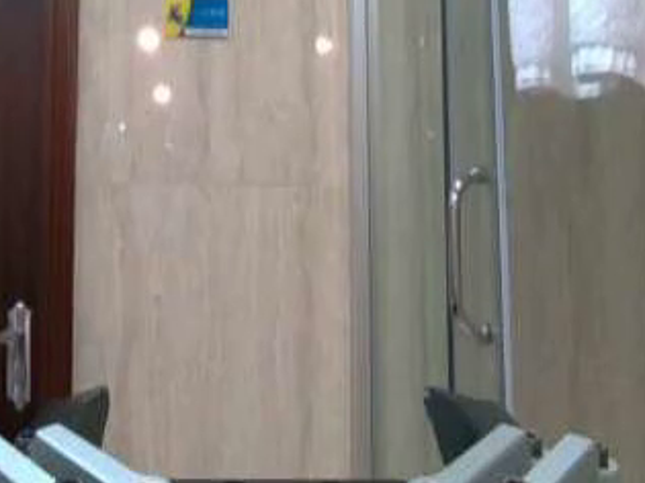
whether pixel (x=50, y=238) is farther from the viewer than pixel (x=52, y=449)
Yes
Less than 70cm between the lens and pixel (x=91, y=258)?
No
Compute the depth of pixel (x=250, y=35) in camera coordinates. Reply in plain English.
Pixel (x=250, y=35) sits about 119.9cm away.
what is distance of pixel (x=273, y=35) to the camera
Reply in plain English.
I'd estimate 120.9cm.
Please report the distance between the lens and pixel (x=381, y=31). Reply in plain English.
That's 120.6cm.
